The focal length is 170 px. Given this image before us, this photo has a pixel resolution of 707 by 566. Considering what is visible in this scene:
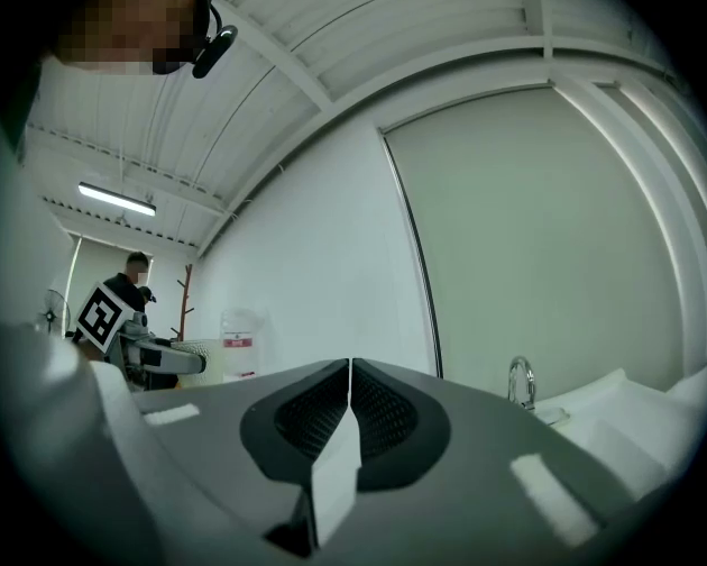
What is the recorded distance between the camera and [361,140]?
1.011 meters

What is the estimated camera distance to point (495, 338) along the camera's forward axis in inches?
22.79

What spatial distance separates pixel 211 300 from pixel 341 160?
8.957 feet

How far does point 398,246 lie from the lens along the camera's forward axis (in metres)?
0.756

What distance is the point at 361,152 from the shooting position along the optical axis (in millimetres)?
991

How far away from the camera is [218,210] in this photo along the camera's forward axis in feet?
6.550

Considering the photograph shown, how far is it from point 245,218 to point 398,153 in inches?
77.29

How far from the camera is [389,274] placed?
0.759 metres

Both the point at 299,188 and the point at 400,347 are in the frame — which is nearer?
the point at 400,347

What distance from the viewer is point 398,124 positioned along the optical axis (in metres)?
1.038

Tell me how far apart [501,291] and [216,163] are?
2.847m

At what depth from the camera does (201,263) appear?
3229mm

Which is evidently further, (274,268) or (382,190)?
(274,268)

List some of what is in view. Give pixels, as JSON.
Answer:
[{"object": "faucet", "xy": [520, 384]}]

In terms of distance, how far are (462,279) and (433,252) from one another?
0.632 ft

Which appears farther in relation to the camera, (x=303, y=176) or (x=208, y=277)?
(x=208, y=277)

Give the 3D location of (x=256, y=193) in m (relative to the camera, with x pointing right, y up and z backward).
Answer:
(-1.271, 1.160, -1.882)

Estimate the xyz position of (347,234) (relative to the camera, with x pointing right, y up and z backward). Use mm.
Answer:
(-35, 275, -931)
